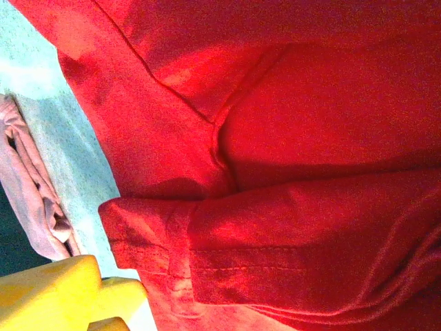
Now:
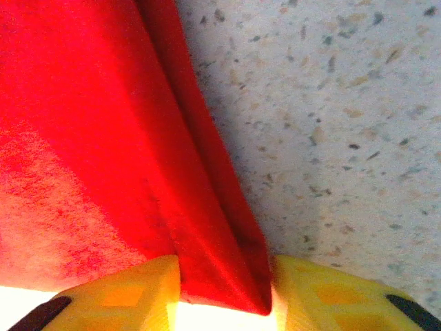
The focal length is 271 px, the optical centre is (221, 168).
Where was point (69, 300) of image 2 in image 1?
on the gripper
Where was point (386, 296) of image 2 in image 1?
on the gripper
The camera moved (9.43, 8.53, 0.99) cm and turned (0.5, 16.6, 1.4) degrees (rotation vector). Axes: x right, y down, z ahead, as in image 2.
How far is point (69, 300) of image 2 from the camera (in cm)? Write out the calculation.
Same point in image 1: it moves with the camera, so can't triangulate
Depth by eye ≈ 6.3 cm
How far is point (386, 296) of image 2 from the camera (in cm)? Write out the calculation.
Same point in image 1: it moves with the camera, so can't triangulate
Depth by eye ≈ 6.3 cm
